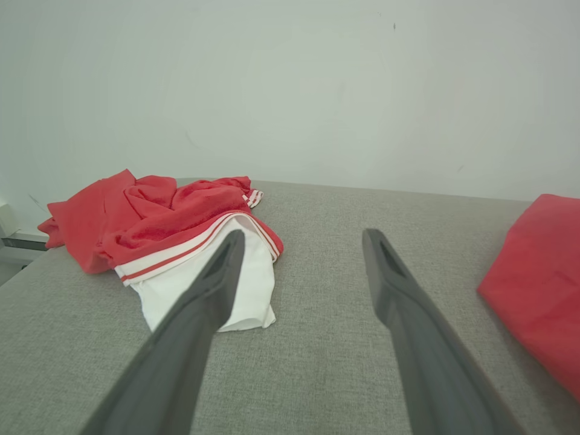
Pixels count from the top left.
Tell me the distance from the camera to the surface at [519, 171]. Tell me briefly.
0.589m.
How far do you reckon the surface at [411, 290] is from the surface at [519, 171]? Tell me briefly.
Roughly 0.695m in a straight line.
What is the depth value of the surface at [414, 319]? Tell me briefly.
Approximately 0.069m.
